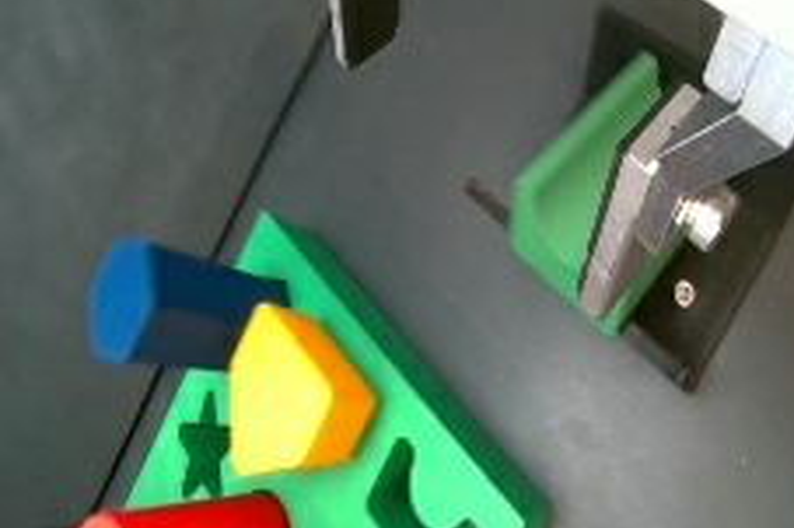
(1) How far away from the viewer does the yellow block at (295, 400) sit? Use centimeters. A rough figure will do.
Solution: The depth is 27 cm.
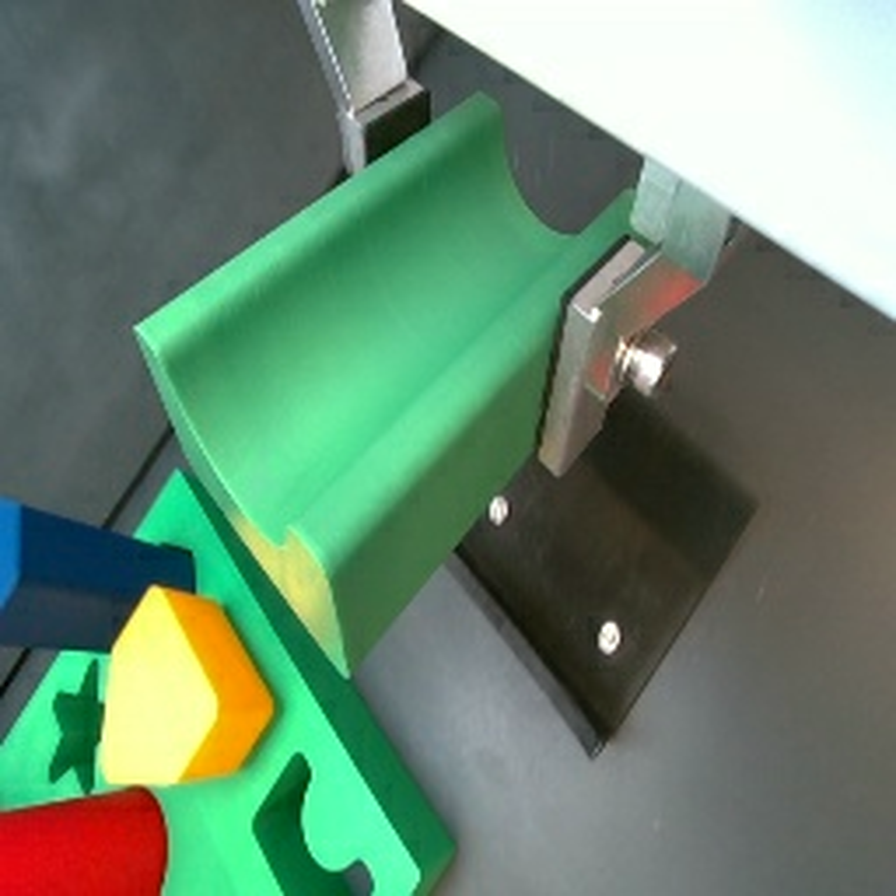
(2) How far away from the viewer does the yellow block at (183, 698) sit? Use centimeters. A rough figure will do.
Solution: The depth is 24 cm.
